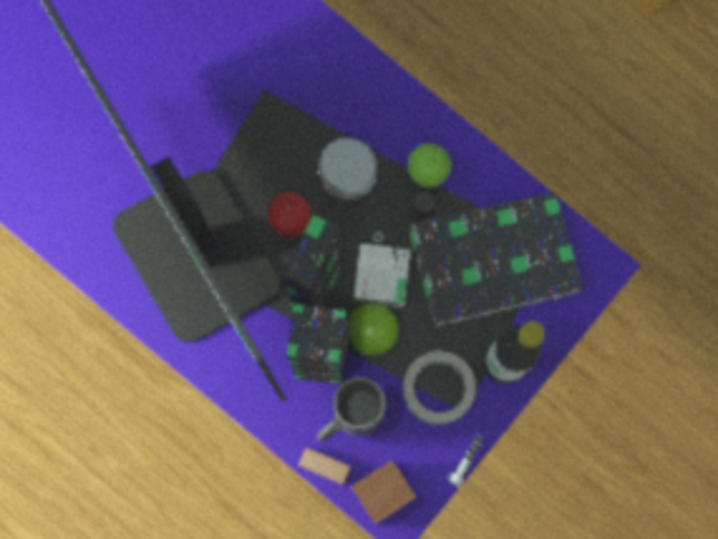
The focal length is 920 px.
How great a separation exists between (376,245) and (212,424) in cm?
96.4

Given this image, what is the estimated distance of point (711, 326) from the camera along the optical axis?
2.246m

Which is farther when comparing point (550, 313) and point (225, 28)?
point (225, 28)

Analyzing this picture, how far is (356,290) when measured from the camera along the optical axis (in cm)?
133.2

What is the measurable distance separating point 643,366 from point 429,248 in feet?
3.563

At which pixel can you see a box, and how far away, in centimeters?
(381, 275), 133.8 centimeters

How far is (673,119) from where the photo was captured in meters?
2.395

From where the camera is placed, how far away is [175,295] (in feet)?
4.430

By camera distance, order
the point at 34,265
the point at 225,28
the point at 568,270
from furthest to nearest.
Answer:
the point at 34,265 → the point at 225,28 → the point at 568,270

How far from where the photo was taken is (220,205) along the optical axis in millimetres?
1387

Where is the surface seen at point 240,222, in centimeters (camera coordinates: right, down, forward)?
(-16.9, -6.6, 138.0)

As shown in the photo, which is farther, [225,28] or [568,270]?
[225,28]

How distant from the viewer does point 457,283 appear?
52.86 inches

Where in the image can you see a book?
[495, 258]

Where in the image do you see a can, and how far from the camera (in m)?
(348,167), 1.377 m

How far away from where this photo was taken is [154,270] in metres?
1.360

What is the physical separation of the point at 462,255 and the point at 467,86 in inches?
45.59

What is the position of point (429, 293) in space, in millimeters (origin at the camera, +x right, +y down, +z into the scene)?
(103, 35, 1338)

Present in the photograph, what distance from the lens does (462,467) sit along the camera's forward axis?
127.8 centimetres

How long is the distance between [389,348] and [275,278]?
0.196m
